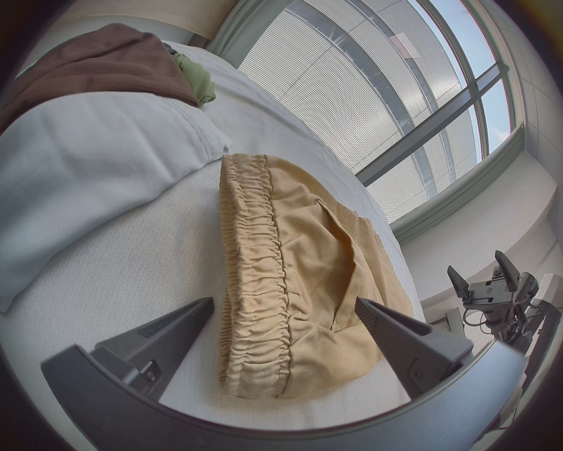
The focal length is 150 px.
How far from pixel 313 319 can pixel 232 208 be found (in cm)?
8.2

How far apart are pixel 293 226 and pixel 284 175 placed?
0.141 ft

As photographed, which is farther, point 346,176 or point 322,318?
point 346,176

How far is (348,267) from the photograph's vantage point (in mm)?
109

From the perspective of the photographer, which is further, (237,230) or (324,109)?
(324,109)

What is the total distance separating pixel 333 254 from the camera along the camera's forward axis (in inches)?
4.26

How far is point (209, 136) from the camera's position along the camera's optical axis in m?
0.121

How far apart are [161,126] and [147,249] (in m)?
0.087

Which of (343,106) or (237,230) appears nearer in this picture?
(237,230)

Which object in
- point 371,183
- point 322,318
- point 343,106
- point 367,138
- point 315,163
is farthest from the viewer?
point 371,183

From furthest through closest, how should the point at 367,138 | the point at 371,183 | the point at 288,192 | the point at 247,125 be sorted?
1. the point at 371,183
2. the point at 367,138
3. the point at 247,125
4. the point at 288,192

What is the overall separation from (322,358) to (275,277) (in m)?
0.054

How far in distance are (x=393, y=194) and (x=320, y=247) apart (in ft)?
5.831

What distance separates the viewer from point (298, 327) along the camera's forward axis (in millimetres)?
68

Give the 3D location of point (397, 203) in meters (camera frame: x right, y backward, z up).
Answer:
(1.325, -1.463, 0.264)

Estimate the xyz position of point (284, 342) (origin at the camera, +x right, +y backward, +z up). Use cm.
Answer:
(0.2, -5.8, -5.2)

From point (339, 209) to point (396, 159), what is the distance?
1337 millimetres

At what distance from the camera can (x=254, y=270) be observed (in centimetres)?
6.9

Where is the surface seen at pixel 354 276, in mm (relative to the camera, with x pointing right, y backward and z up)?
(54, -103, -37)

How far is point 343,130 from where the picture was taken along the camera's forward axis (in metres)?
0.966

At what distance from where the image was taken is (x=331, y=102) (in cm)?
79.2

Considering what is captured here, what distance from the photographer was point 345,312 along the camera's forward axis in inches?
4.00

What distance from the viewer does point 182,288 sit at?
0.074m
